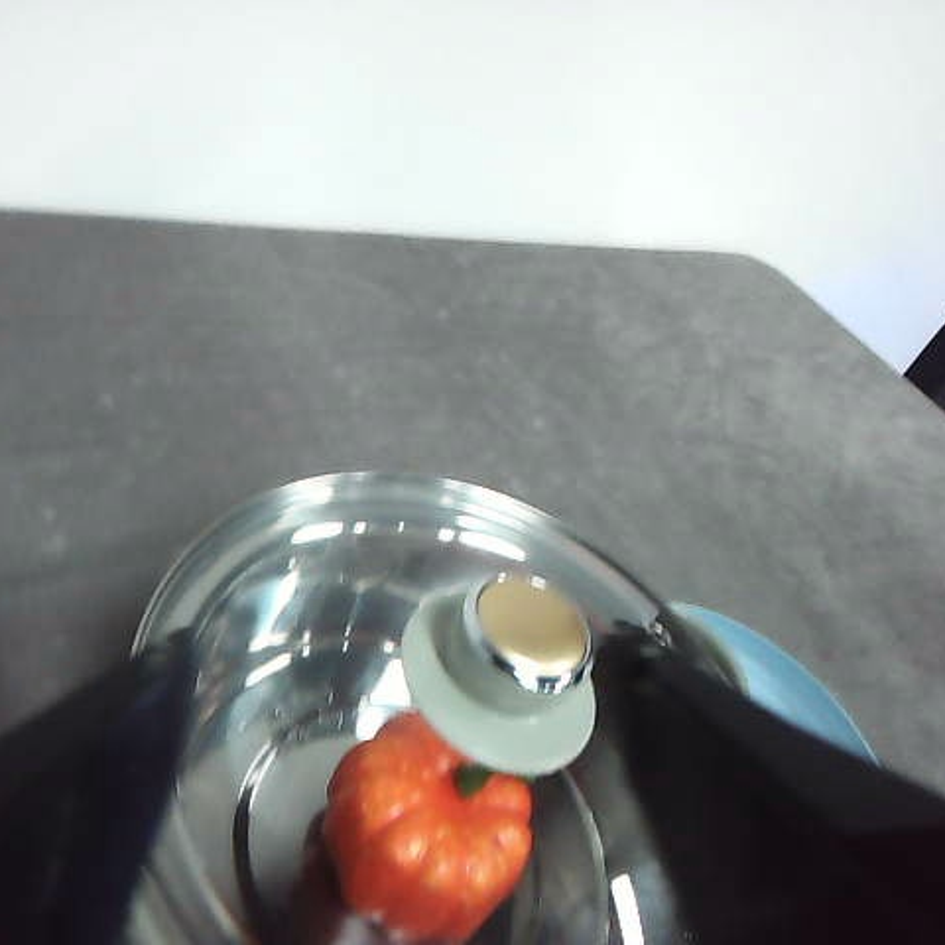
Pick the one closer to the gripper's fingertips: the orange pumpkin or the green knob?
The green knob.
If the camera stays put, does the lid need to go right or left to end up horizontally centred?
Right.
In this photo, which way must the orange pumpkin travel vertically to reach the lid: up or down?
Up.
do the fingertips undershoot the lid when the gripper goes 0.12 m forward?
Yes.
